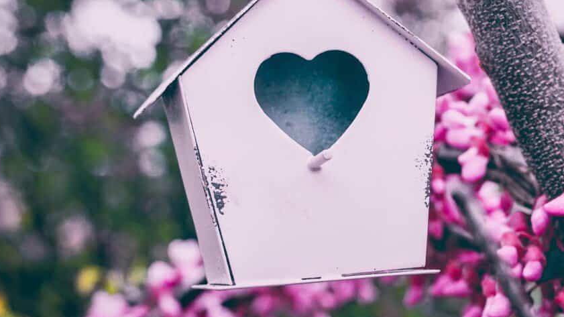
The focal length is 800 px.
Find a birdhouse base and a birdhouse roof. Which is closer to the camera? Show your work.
Birdhouse base: pixel (319, 278), depth ≈ 23.2 cm
Birdhouse roof: pixel (444, 67), depth ≈ 25.8 cm
Compare the depths: 23.2 < 25.8
Closer: birdhouse base
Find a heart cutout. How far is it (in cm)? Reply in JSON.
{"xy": [312, 95], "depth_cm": 27.9}
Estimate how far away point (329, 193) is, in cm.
24.0
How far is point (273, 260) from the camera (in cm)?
23.2
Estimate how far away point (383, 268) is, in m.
0.246
